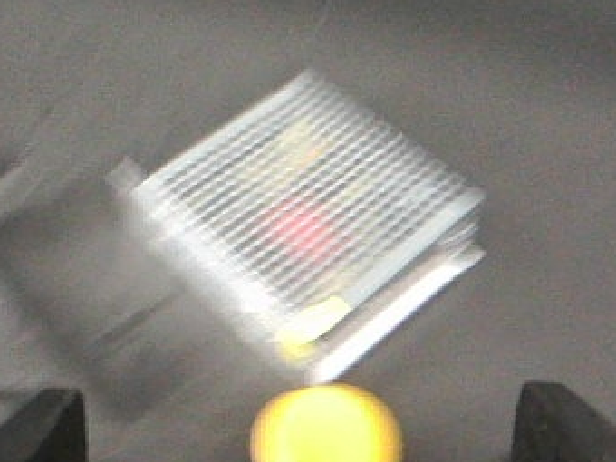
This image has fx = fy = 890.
[request] Point (551, 42) or point (171, 352), which one's closer?
[reply] point (171, 352)
[request] Guess how far point (100, 38) is from the lens. Give it in centimetres. A rough figure will do.
[reply] 50 cm
[request] how far away is point (549, 109) from point (225, 58)
Give it in centimetres. A rough figure will do.
[reply] 17 cm
[request] Determine whether point (481, 28) is located at a distance greater than 100 cm from the camera.
[reply] nope
[request] How far does the camera sit from point (399, 29) in centimetres? A rough figure will do.
[reply] 50 cm
